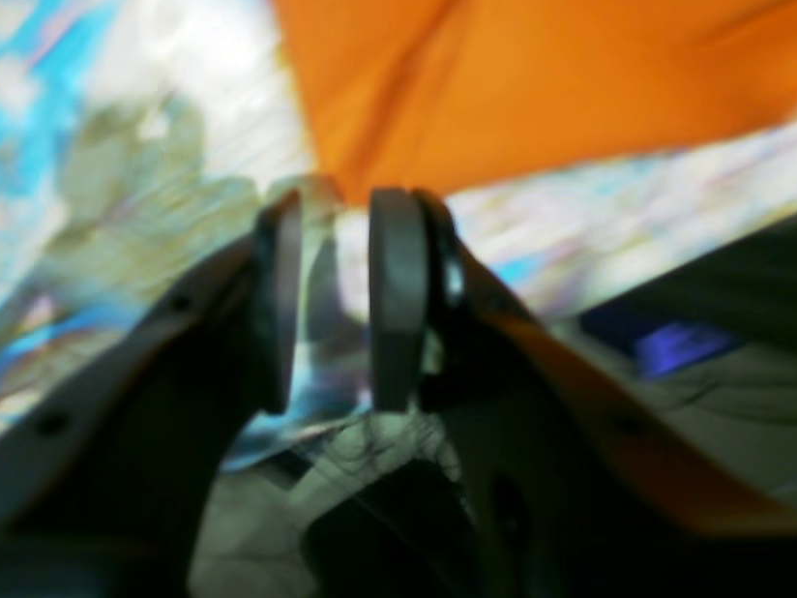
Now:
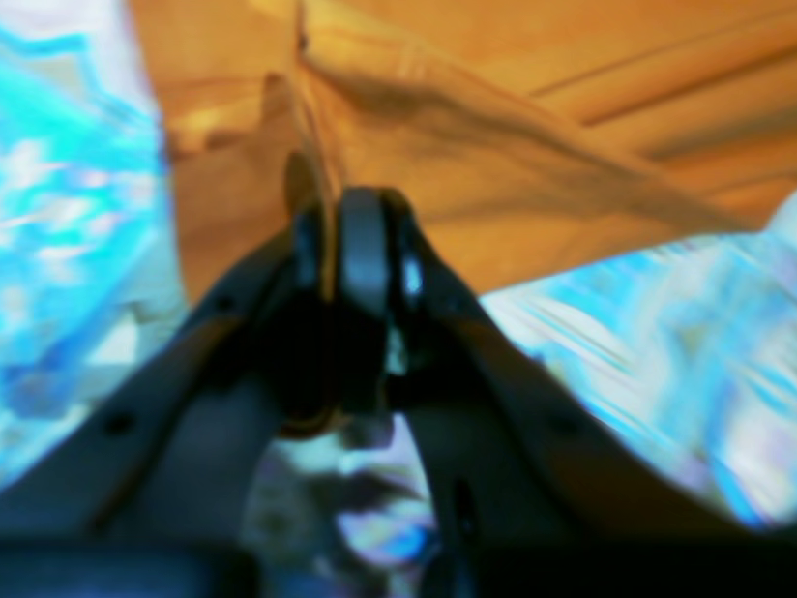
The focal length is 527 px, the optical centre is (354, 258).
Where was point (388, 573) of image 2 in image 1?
hidden
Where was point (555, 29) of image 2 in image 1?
out of view
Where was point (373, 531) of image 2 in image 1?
hidden
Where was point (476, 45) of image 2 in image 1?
out of view
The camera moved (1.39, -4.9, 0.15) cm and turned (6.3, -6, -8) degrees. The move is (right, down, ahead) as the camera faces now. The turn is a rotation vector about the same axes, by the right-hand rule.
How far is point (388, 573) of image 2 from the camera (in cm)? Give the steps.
Match in image 1: hidden, so can't triangulate
Depth by eye ~ 16.7 cm
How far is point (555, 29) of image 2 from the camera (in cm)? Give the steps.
Match in image 1: out of view, so can't triangulate
Depth by eye ~ 15.5 cm
